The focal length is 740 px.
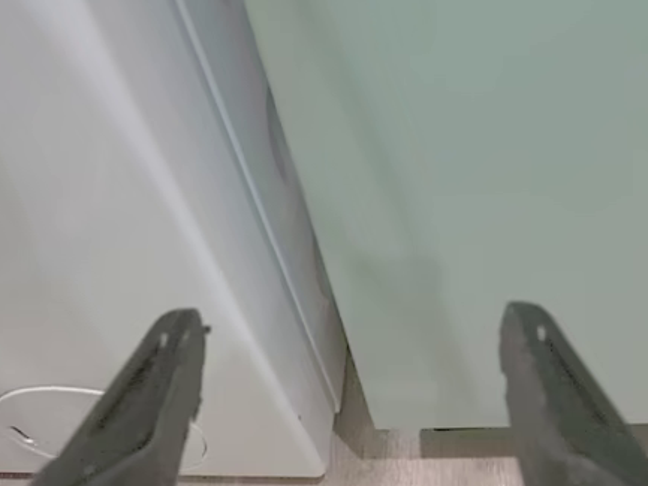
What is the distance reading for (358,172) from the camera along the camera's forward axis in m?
0.223

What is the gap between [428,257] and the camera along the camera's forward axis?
254mm

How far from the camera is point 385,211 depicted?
23.6 centimetres

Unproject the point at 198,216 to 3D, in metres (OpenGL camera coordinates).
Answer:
(-0.041, 0.008, -0.243)

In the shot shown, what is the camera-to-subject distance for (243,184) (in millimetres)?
250

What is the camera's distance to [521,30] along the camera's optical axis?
179mm

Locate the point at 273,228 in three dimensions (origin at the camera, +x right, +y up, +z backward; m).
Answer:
(-0.019, 0.005, -0.280)

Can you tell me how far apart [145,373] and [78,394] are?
287mm

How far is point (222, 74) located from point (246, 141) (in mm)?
30

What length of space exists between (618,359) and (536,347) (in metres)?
0.227

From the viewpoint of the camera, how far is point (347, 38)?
0.605 ft

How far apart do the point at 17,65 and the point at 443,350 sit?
0.193 m

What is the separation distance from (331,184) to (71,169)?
0.261 ft

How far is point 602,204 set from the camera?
0.738ft

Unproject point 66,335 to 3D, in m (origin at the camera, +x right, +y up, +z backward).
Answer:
(-0.107, -0.039, -0.309)

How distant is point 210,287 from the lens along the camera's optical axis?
26.9cm

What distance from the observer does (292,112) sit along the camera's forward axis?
0.205 m
